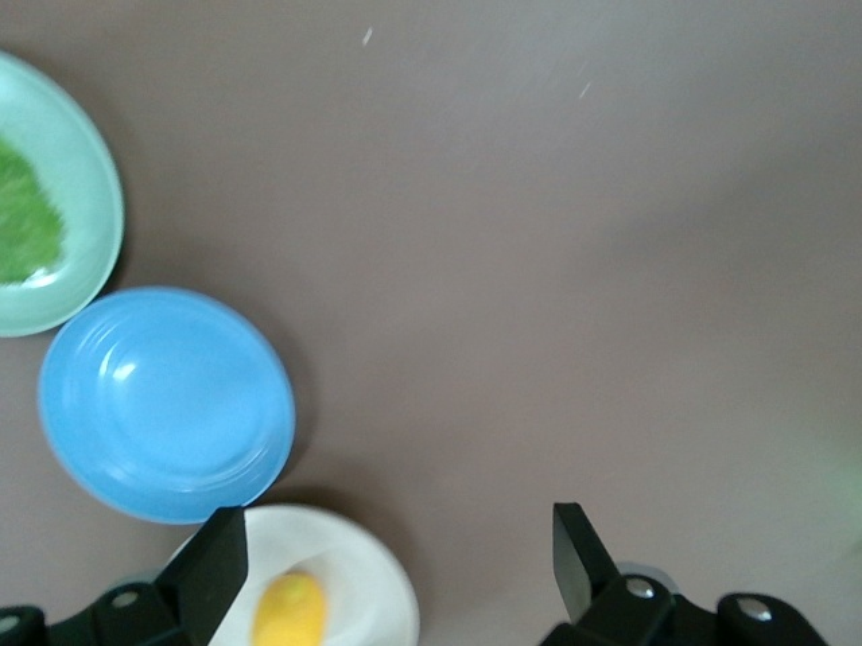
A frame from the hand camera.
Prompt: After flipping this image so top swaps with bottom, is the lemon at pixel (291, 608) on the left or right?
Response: left

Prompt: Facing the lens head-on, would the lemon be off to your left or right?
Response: right

